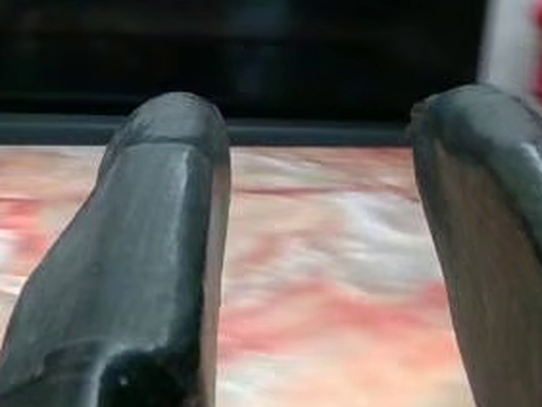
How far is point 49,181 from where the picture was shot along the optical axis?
762 millimetres

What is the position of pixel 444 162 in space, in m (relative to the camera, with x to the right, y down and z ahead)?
(0.019, -0.005, 0.088)

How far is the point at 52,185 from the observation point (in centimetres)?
74.9

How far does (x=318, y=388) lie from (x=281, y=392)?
0.02 meters

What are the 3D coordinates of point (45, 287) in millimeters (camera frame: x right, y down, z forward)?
(-19, 7, 65)

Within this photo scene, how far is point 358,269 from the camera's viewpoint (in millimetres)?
600

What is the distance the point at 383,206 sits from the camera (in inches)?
29.44

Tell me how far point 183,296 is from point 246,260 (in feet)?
1.78

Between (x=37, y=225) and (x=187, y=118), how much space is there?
0.59 meters

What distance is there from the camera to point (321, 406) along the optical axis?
1.419ft

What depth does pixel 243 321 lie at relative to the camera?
51.4 cm

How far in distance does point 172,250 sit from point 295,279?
0.52m

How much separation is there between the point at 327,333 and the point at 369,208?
25.1cm

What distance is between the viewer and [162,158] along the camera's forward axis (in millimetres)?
73

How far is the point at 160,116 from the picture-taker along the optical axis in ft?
0.27

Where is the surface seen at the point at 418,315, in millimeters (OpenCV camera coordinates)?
(99, 75, 540)

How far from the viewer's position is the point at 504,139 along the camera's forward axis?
7.8cm
